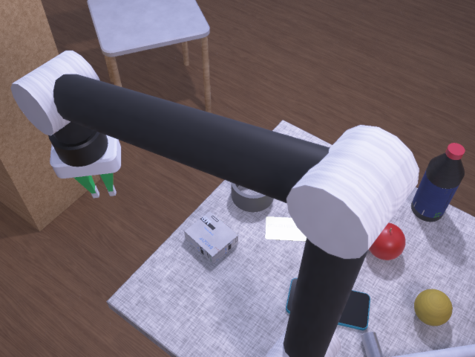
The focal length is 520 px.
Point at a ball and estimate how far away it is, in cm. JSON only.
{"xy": [433, 307], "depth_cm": 87.5}
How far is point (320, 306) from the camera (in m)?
0.546
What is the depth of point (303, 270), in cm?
52.8
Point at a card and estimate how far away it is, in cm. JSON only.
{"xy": [283, 229], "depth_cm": 104.3}
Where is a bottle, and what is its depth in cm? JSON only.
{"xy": [439, 184], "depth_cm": 96.6}
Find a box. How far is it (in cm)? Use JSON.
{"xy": [211, 236], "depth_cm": 100.0}
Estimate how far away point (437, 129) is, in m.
2.359
